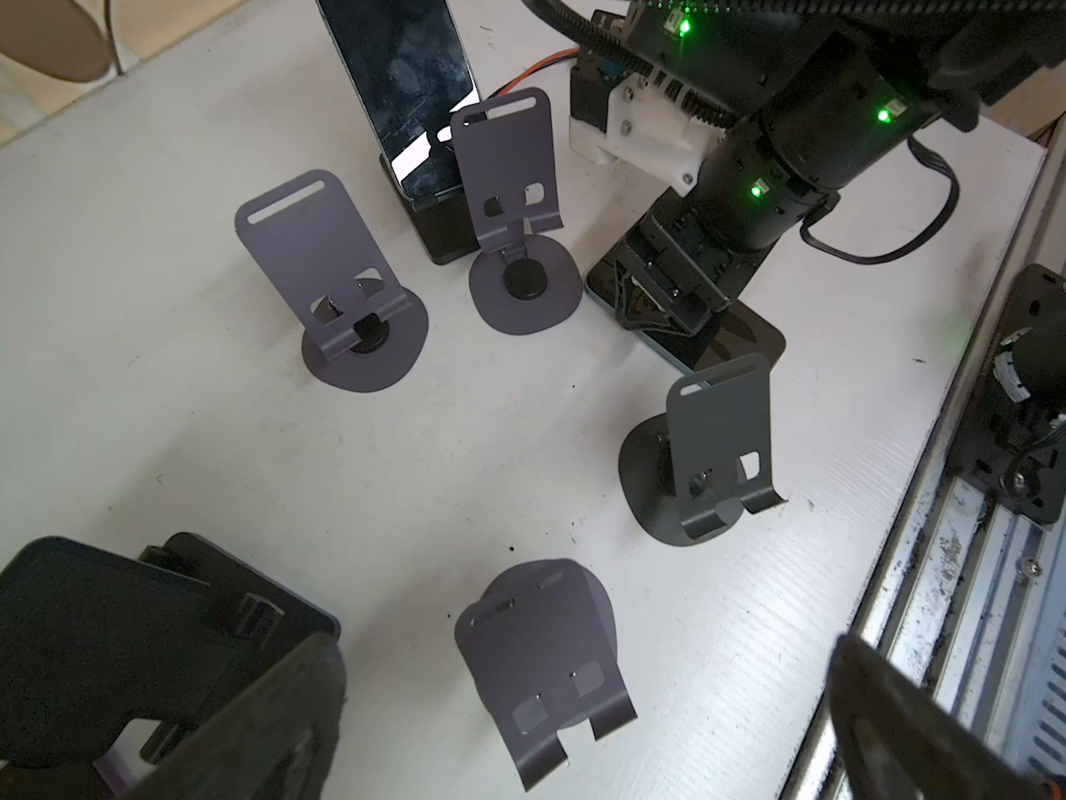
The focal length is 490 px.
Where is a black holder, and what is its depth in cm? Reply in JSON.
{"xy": [96, 639], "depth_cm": 18.9}
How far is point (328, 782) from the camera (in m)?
0.25
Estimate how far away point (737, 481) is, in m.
0.27
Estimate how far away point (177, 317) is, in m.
0.34
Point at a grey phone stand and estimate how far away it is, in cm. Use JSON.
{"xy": [538, 636], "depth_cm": 20.8}
